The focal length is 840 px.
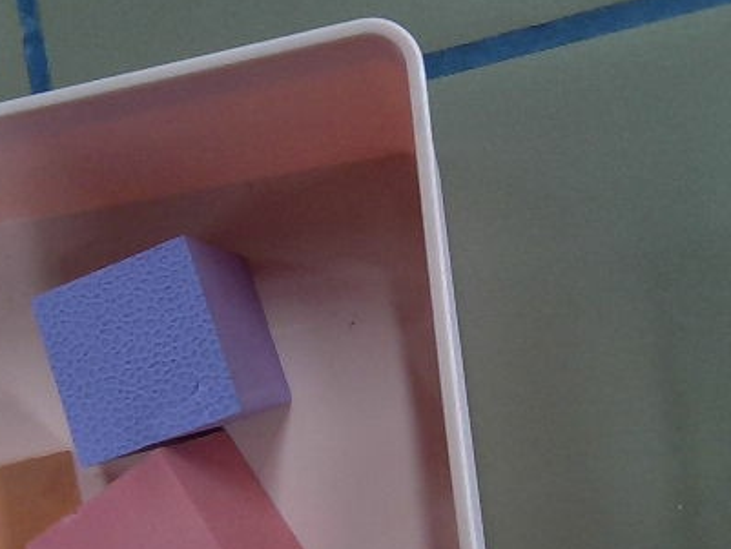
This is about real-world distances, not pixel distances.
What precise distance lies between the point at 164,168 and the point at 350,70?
9.9 centimetres

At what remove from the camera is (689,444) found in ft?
0.971

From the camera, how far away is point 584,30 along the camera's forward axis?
1.035ft

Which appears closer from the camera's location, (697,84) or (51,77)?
(697,84)

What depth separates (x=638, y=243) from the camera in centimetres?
30.5

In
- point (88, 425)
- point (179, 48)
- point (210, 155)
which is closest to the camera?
point (88, 425)

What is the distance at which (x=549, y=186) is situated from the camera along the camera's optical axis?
1.027ft

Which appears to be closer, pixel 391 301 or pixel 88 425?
pixel 88 425

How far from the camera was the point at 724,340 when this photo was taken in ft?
0.974

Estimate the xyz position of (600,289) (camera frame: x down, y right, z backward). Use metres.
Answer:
(0.005, 0.084, -0.306)

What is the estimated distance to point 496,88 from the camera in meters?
0.320

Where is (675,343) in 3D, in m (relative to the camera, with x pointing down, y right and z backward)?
(0.025, 0.108, -0.300)

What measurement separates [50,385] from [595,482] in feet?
0.722

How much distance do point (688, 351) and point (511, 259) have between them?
0.226ft

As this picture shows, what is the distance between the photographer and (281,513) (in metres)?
0.320

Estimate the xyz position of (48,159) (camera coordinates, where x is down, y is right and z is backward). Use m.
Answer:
(-0.039, -0.107, -0.283)

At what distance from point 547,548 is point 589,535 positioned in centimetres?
1.5

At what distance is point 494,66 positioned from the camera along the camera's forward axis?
1.052ft

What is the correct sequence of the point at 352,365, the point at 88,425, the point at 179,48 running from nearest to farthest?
the point at 88,425 < the point at 352,365 < the point at 179,48

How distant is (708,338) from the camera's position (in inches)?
11.73

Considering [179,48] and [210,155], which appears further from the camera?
[179,48]

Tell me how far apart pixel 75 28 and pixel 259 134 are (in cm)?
12.7

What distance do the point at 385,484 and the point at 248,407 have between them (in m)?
0.070
